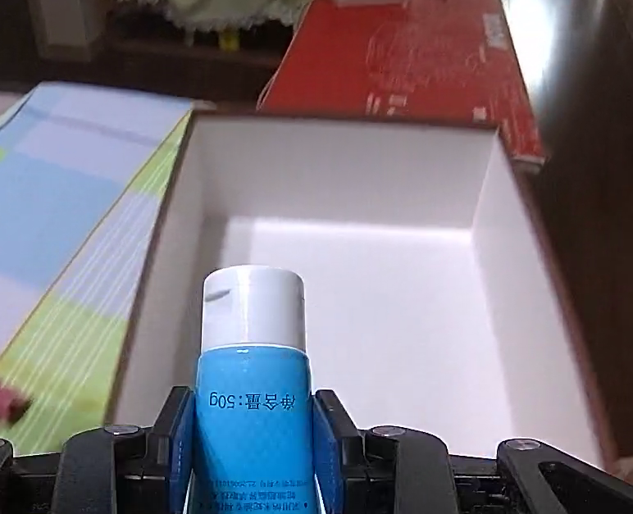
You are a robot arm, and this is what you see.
- Next: depth of the spot at (x=539, y=15) minus depth of the spot at (x=362, y=165).
- 95.4 inches farther.
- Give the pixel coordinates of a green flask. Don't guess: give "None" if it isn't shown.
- None
- Estimate depth: the spot at (x=181, y=69).
- Estimated at 88.4 inches.
- Find the blue hand-cream tube and give the pixel. Don't guess: give "None" if it isn't shown.
- (x=254, y=404)
- Give a pixel on the white-lined box, and its distance along the optical axis in inches. Don't guess: give "None" if it isn't shown.
- (x=339, y=265), 19.9 inches
